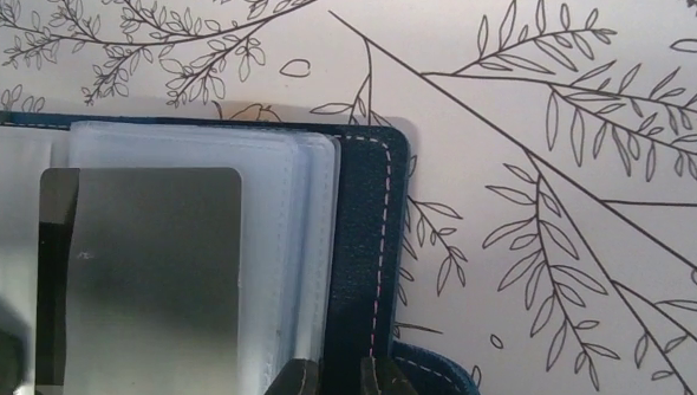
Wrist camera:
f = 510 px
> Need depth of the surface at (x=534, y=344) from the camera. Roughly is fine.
0.09 metres
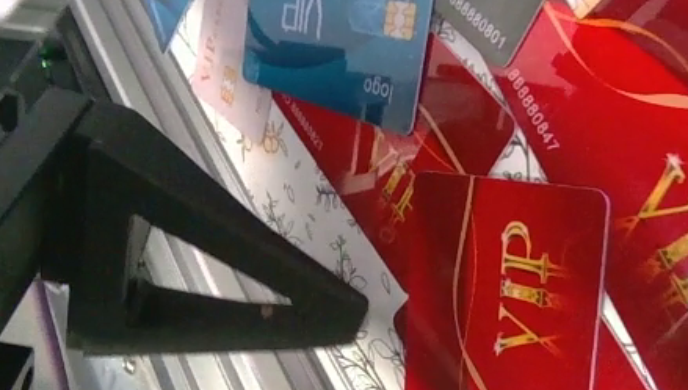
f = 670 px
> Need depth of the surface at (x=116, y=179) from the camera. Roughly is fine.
0.16 metres
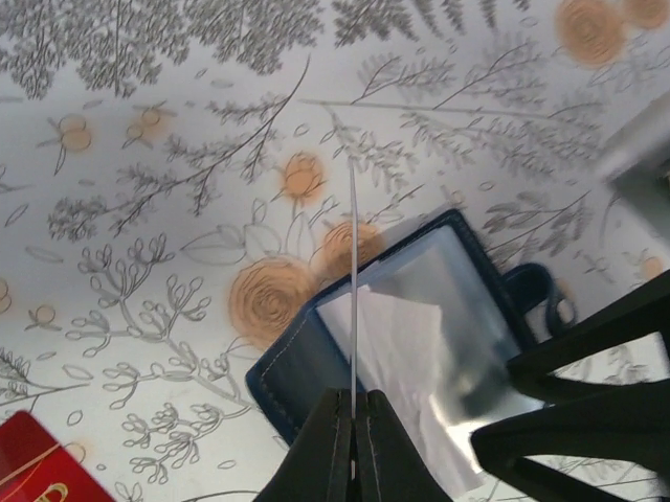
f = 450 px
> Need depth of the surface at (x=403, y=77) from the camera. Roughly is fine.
0.21 metres
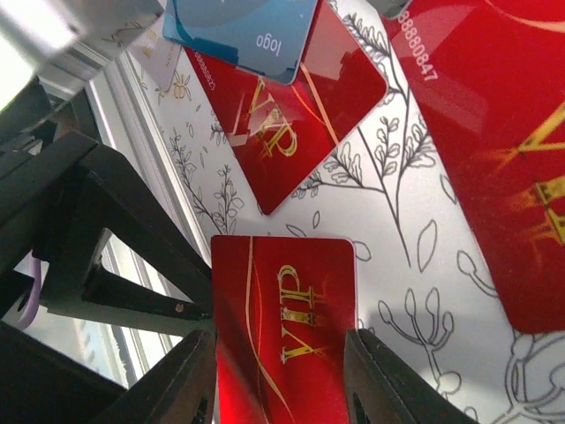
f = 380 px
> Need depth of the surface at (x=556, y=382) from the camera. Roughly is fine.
0.07 metres
